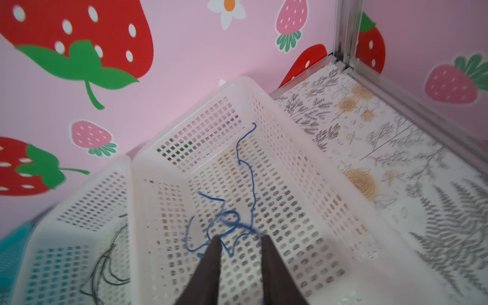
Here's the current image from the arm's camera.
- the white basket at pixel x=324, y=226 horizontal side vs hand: right
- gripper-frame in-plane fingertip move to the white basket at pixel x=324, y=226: right by 11.8 centimetres / down by 11.0 centimetres
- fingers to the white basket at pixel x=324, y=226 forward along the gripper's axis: 10.4 centimetres
